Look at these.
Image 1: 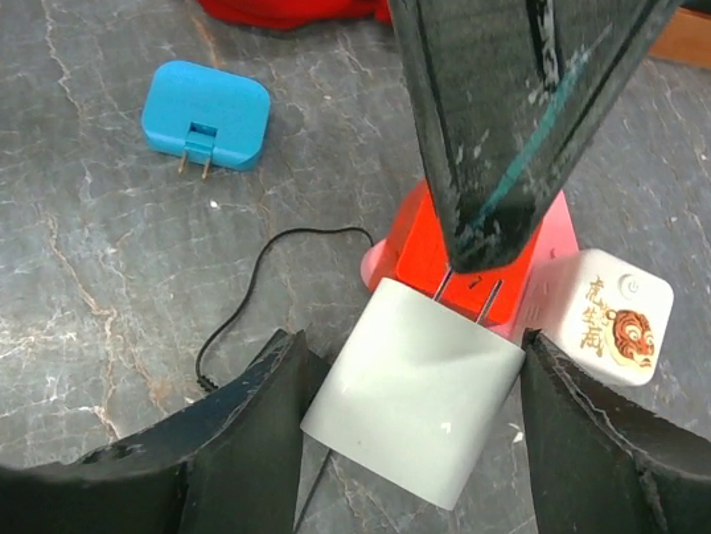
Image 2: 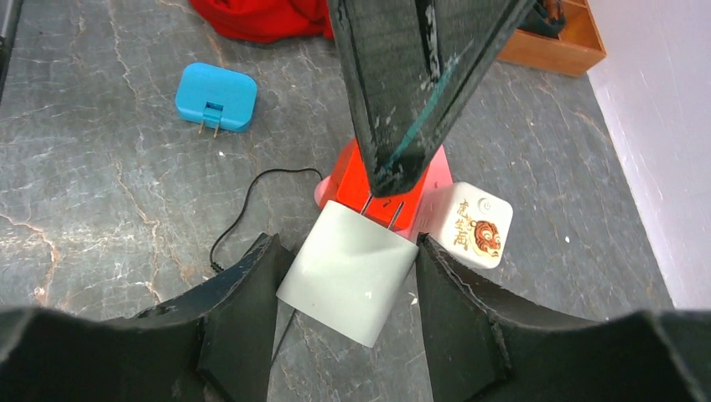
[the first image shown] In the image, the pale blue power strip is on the left.
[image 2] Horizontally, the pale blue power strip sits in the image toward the left.
